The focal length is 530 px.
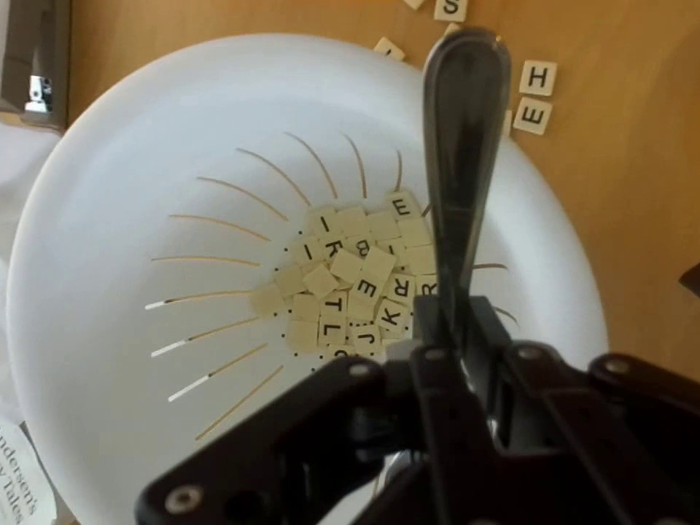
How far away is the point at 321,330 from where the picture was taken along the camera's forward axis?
0.367 metres

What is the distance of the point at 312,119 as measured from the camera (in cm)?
24.9

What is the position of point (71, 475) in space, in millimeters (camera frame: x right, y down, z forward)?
(-132, 102, 256)

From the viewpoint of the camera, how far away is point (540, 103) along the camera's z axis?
322mm

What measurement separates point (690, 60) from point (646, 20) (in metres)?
0.033

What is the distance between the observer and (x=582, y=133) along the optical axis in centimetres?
31.8

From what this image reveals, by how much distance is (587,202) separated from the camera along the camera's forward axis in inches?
12.67

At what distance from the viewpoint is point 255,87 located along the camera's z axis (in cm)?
22.1

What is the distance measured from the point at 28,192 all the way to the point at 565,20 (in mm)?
418

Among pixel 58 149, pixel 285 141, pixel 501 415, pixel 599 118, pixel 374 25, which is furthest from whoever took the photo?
pixel 374 25

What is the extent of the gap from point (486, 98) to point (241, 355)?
0.884 ft

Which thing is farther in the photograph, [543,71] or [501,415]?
[543,71]

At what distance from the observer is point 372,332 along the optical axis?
35.7 centimetres

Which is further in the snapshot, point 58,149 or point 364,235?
point 364,235

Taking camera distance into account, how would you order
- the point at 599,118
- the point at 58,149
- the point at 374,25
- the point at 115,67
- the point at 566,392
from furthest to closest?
the point at 115,67 > the point at 374,25 > the point at 599,118 > the point at 58,149 > the point at 566,392

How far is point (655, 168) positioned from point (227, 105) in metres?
0.243

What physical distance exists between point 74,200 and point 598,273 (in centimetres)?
28.9

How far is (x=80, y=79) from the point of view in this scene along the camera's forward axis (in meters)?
0.415

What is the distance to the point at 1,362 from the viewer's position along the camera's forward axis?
427 millimetres

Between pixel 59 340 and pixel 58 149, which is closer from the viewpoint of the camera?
pixel 58 149

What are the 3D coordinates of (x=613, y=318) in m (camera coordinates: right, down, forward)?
(0.162, 0.034, 0.325)

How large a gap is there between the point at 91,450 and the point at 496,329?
22.1 centimetres

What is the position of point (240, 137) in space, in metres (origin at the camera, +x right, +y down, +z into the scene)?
(-0.054, -0.062, 0.268)
